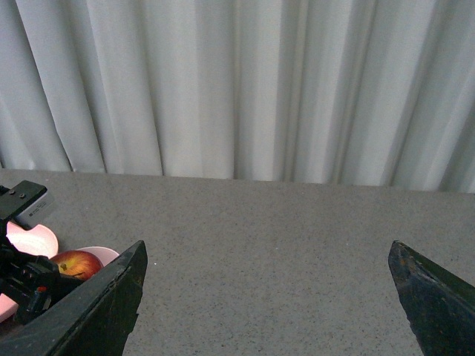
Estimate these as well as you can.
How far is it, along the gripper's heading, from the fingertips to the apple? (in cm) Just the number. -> 18.6
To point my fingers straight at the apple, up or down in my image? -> down
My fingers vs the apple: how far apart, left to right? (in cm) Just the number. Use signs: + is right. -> -20.4
